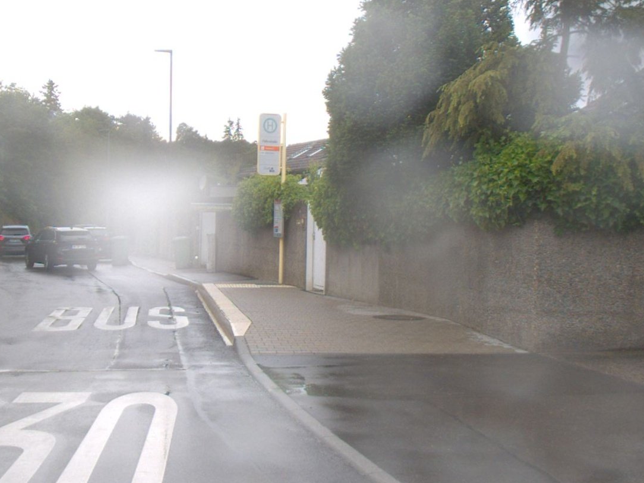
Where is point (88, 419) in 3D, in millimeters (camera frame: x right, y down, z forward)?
(-1807, 1315, 7362)

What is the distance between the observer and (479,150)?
12471 millimetres

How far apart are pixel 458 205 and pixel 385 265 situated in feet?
11.3

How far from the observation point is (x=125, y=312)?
52.8ft

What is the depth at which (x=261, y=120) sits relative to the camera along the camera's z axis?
21405 mm

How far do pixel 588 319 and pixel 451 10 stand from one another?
490 cm

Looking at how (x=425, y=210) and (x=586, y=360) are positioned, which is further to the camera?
(x=425, y=210)

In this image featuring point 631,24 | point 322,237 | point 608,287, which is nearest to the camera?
point 608,287

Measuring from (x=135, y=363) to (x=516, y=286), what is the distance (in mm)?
4769

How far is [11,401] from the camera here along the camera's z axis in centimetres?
809

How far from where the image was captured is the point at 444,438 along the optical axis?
13.5 metres

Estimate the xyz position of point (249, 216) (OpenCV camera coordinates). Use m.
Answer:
(-1.80, -0.58, 23.64)

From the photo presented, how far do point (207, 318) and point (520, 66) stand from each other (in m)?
6.04

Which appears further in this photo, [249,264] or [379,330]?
[249,264]

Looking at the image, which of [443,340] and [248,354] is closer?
[248,354]

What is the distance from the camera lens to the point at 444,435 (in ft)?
45.4

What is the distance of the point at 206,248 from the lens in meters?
32.6

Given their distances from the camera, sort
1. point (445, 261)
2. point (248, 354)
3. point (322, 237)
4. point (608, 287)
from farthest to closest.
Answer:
1. point (322, 237)
2. point (445, 261)
3. point (608, 287)
4. point (248, 354)

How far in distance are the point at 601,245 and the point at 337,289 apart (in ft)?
24.6

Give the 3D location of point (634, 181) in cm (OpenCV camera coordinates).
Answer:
(350, -65, 1107)

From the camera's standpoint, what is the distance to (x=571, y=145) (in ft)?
36.1

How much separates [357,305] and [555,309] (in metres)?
4.66

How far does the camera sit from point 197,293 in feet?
67.2
